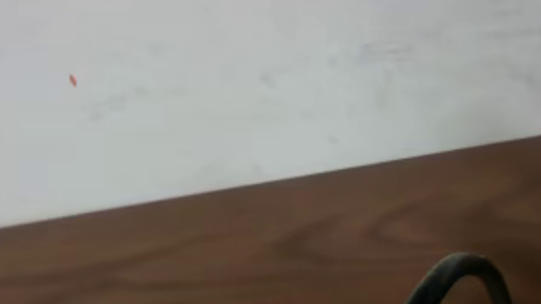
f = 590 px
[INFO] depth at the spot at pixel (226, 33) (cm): 57
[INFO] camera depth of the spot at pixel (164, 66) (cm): 59
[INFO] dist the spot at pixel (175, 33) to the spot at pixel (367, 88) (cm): 19
